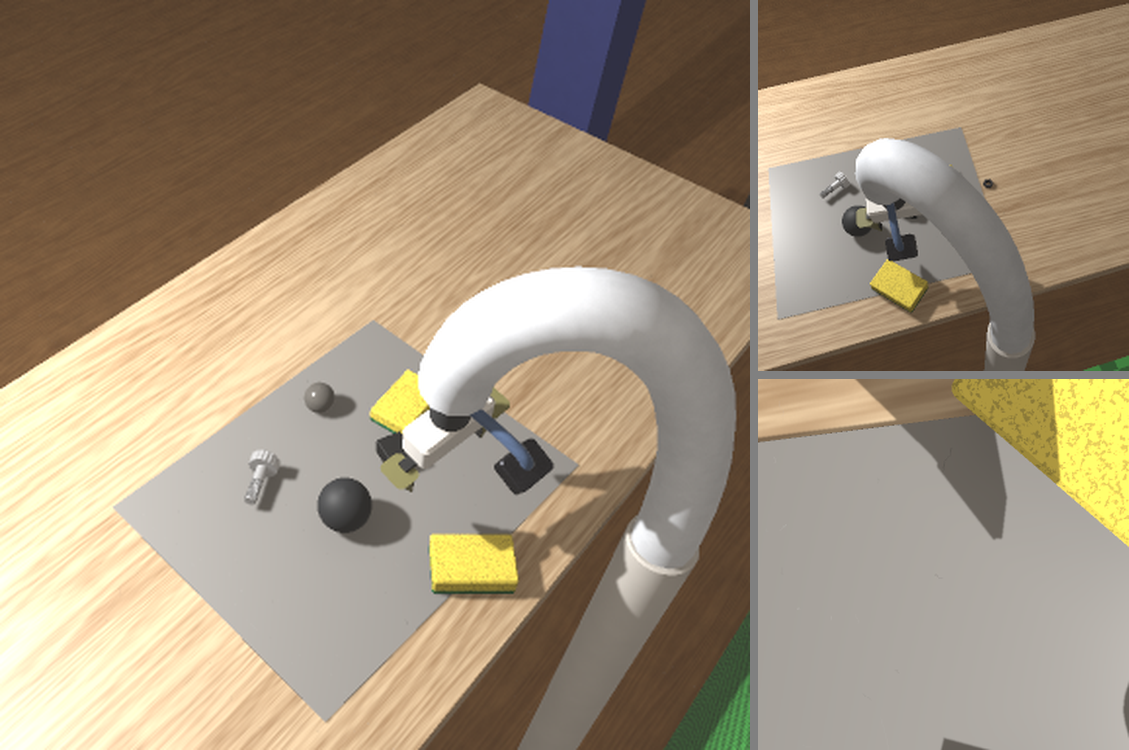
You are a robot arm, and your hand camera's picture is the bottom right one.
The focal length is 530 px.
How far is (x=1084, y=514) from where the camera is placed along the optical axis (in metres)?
0.19

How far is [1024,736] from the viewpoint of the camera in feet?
0.75

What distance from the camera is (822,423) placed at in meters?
0.20

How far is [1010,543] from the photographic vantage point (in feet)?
0.66

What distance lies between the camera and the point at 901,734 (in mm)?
240

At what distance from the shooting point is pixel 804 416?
0.672ft

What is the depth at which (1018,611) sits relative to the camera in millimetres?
210

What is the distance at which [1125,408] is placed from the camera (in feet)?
0.50

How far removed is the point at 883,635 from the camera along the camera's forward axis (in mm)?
225
